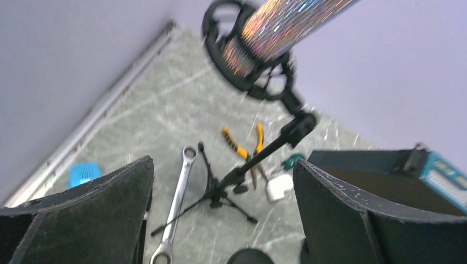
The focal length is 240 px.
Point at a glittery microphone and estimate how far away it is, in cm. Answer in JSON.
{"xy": [286, 19], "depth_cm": 15.9}
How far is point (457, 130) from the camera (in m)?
0.65
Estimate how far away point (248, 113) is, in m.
0.61
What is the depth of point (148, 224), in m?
0.40
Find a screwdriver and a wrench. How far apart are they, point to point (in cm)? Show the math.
Screwdriver: pixel (287, 164), depth ~ 56.0 cm
Wrench: pixel (190, 151), depth ~ 49.2 cm
Difference across the image ~ 22.0 cm
Depth difference = 56.0 - 49.2 = 6.8 cm
Distance = sqrt(difference across the image**2 + depth difference**2) = sqrt(22.0**2 + 6.8**2) = 23.0 cm
